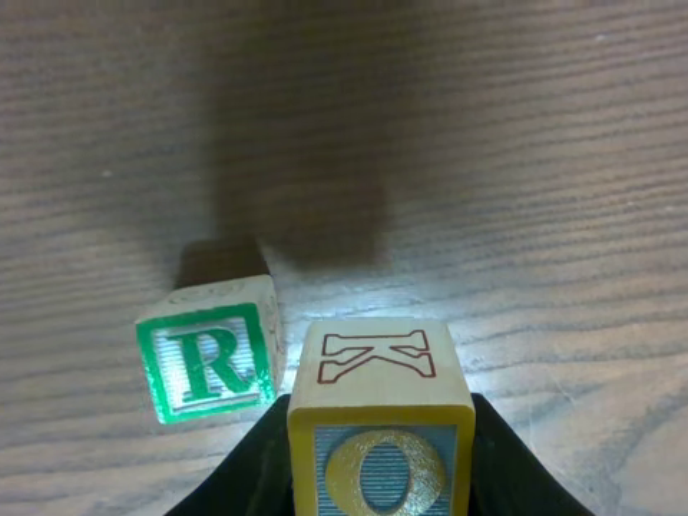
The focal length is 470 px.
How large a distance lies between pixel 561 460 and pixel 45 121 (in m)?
0.20

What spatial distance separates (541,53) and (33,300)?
168 mm

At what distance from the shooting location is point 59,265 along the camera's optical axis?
141mm

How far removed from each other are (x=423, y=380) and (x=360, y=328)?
2.0 centimetres

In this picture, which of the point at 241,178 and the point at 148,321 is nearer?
the point at 148,321

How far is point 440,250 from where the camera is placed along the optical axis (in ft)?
0.47

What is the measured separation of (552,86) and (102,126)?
0.432ft

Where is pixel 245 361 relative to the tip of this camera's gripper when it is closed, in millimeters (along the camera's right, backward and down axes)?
(-29, -22, -8)

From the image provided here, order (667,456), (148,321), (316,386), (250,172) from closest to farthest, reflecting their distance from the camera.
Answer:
(316,386)
(148,321)
(250,172)
(667,456)

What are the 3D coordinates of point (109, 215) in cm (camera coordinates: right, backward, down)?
(-6.8, -13.9, -1.2)

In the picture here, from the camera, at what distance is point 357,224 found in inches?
5.60

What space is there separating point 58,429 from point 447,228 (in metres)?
0.14

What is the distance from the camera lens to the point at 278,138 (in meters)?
0.14

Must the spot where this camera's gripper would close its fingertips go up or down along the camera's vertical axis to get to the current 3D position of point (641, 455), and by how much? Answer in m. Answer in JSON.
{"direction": "down", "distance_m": 0.037}

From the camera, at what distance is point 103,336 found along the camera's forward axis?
146 mm

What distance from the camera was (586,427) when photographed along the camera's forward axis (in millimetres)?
157

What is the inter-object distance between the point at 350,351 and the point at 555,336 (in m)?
0.10

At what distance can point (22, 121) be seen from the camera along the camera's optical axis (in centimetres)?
13.4

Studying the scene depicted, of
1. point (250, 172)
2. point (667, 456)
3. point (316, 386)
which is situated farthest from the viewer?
point (667, 456)

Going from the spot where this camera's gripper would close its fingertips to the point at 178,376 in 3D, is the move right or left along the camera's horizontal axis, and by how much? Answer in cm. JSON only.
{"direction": "left", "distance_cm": 4.5}

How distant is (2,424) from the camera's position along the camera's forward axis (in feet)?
0.49

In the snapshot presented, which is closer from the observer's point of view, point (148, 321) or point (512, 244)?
point (148, 321)

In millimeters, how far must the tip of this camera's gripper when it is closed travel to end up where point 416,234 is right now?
66

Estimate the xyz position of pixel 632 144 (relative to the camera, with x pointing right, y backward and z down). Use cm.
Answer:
(9.1, -14.0, -3.6)

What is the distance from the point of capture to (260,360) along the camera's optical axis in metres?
0.12

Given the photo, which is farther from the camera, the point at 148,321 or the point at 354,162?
the point at 354,162

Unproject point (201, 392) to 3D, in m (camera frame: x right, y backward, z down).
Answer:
(-0.035, -0.118, 0.033)
